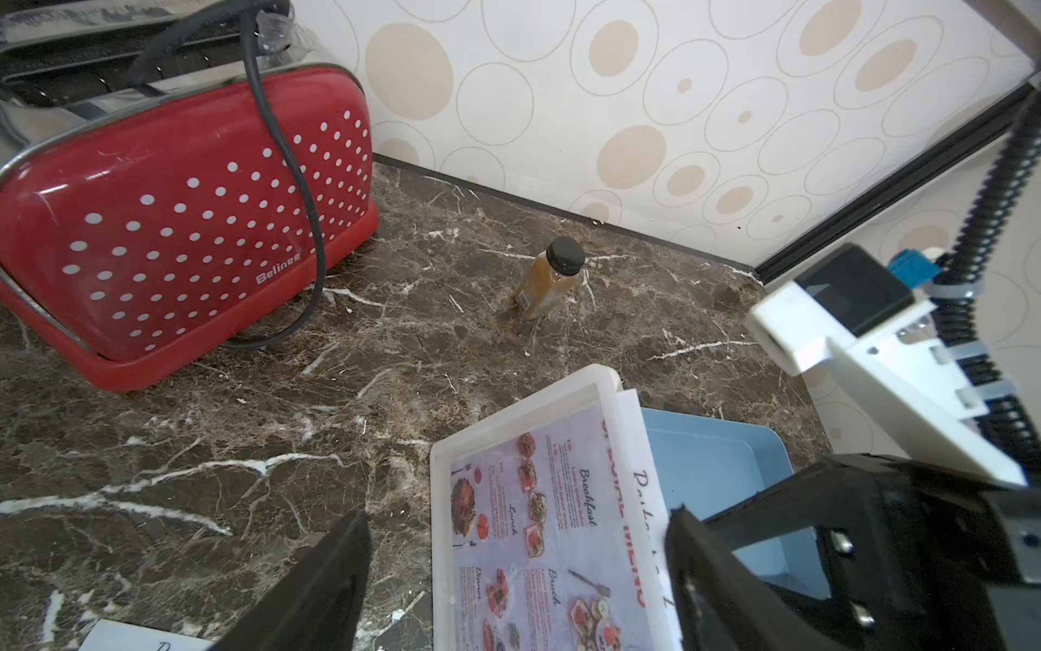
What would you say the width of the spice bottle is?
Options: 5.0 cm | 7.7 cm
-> 5.0 cm
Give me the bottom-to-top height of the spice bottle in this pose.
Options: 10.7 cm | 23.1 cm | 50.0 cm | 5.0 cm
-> 10.7 cm
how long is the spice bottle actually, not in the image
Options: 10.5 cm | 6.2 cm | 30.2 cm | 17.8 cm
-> 10.5 cm
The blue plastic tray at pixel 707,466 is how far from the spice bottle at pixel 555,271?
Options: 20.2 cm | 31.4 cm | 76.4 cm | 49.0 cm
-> 31.4 cm
